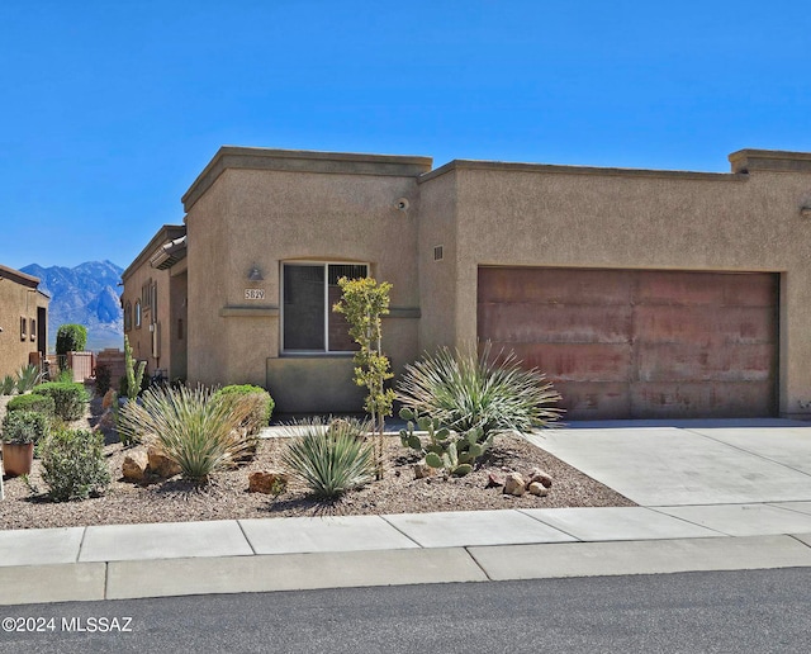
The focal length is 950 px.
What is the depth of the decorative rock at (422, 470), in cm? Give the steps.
Edges: (412, 469), (435, 469)
Real span ≈ 28.0 cm
Apparent span = 435 − 412 = 23 px
Depth = focal length × real span ÷ apparent span = 950 × 28.0 ÷ 23 = 1156.5 cm
